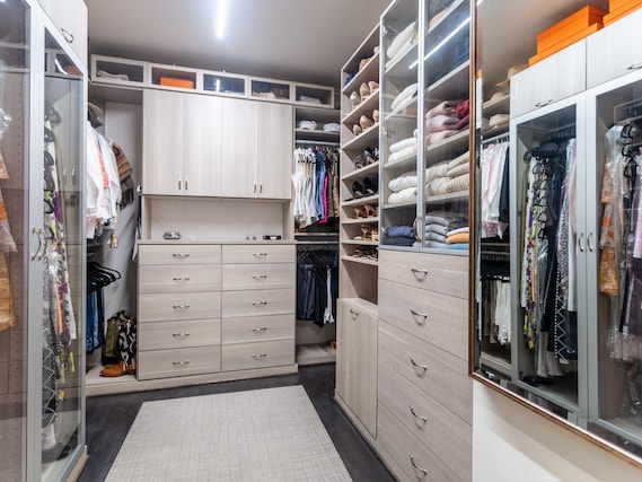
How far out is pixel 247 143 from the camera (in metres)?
2.88

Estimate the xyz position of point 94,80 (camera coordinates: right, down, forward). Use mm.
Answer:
(-1780, -1255, 2470)

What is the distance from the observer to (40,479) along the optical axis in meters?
1.19

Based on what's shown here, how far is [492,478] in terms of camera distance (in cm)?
109

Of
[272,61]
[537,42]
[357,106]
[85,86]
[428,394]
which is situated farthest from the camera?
[272,61]

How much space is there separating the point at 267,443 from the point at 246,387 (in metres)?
0.78

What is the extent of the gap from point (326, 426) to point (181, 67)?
9.98 ft

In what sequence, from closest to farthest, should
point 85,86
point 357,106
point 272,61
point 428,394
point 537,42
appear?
point 537,42, point 428,394, point 85,86, point 357,106, point 272,61

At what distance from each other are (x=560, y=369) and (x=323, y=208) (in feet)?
7.36

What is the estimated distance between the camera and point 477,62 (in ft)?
3.77

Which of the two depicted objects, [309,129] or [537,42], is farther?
[309,129]

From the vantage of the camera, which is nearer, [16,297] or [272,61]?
[16,297]

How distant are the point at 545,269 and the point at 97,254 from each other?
318cm

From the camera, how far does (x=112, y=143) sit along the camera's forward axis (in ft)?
8.44

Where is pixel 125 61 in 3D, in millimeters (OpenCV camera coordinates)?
(-1577, -1445, 2552)

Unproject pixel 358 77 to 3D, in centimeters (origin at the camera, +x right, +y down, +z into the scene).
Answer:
(25, -113, 227)

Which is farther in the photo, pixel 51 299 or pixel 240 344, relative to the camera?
pixel 240 344

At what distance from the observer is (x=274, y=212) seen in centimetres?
329

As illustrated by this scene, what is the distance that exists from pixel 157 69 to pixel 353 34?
1.66 meters

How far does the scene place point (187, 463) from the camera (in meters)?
1.65

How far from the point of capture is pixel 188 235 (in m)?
3.03

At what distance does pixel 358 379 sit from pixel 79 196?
1.89 metres

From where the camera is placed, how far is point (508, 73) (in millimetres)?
1093
